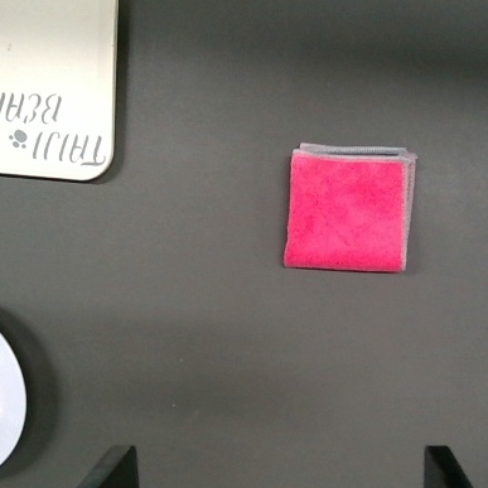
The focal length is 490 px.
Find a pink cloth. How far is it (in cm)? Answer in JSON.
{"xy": [348, 193], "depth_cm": 47.6}
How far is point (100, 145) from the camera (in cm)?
50.1
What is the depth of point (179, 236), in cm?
51.1
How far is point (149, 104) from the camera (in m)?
0.494
